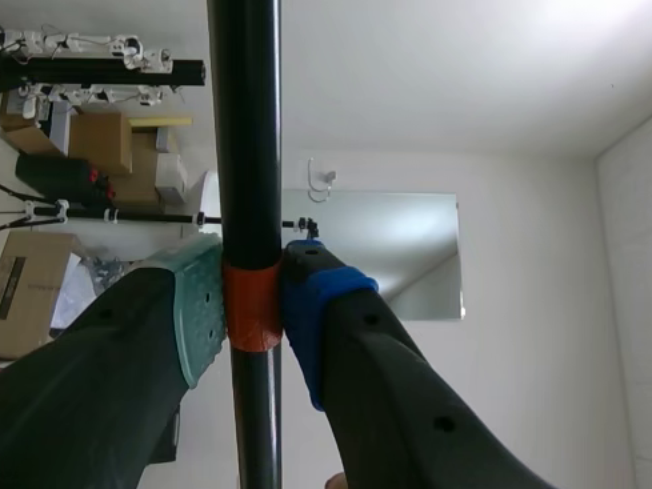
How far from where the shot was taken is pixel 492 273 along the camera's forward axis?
2.531 meters

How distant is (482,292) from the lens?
251.2 centimetres

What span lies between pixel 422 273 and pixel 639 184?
1.010 metres

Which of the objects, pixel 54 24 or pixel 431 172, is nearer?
pixel 54 24

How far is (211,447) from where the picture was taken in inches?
90.68

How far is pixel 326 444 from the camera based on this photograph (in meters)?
2.293

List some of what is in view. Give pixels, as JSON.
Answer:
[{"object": "rod", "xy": [246, 112]}]

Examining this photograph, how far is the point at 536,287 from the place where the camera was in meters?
2.520

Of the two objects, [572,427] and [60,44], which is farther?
[572,427]

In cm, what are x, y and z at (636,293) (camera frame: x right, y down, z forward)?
(134.4, 21.4, 229.9)

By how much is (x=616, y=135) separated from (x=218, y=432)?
88.75 inches

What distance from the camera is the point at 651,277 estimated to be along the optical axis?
2194 millimetres

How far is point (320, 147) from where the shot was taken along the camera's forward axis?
8.514 feet

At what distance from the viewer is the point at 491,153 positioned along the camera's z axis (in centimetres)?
262.1

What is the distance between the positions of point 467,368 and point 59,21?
2159 mm

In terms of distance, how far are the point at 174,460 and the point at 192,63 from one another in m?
1.585

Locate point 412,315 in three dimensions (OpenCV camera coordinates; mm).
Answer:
(412, 338, 2518)

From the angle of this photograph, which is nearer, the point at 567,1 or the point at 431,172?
the point at 567,1
